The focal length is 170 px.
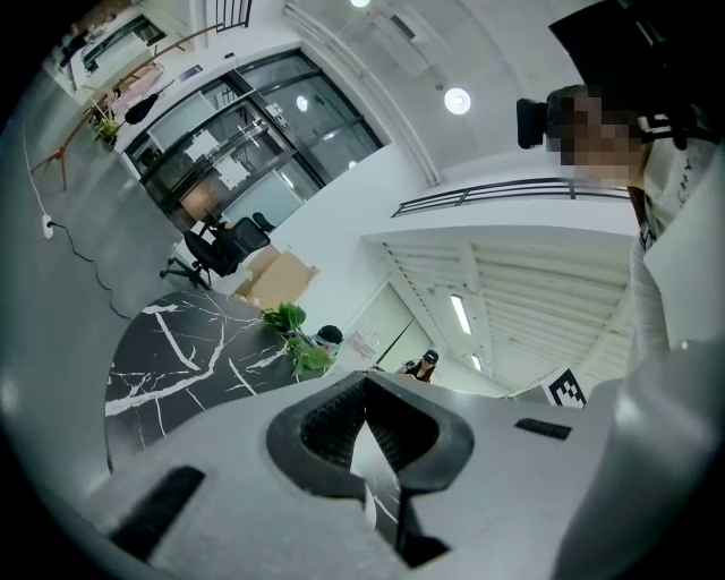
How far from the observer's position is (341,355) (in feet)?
1.479

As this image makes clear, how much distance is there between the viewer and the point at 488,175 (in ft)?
8.536

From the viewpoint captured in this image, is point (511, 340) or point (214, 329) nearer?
point (214, 329)

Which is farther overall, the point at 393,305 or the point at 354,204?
the point at 393,305

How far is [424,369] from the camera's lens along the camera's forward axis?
1882mm

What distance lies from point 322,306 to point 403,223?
209.9cm

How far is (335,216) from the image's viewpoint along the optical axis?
3.056m

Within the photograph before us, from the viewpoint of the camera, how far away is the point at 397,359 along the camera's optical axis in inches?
201.98

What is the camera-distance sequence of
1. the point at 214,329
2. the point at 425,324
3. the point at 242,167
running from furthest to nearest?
1. the point at 425,324
2. the point at 242,167
3. the point at 214,329

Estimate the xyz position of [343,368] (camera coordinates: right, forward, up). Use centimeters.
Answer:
(-5.3, 43.1, -21.1)

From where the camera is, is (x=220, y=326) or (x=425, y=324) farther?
(x=425, y=324)

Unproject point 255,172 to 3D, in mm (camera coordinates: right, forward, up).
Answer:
(-1923, 2402, 2088)

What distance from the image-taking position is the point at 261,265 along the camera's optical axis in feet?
8.315

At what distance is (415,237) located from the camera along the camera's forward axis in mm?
2336

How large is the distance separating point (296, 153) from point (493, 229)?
11.426ft

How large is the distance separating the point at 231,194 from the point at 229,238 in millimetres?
1464

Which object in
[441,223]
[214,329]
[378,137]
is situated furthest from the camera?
[378,137]

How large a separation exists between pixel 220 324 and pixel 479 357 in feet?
18.521

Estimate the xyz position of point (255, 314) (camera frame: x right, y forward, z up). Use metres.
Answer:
(-0.327, 0.466, -0.074)

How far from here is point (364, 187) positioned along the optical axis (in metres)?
3.196

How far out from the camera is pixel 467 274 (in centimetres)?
226.3

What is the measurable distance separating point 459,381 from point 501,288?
4418 millimetres

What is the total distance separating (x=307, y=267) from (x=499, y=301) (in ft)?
10.844
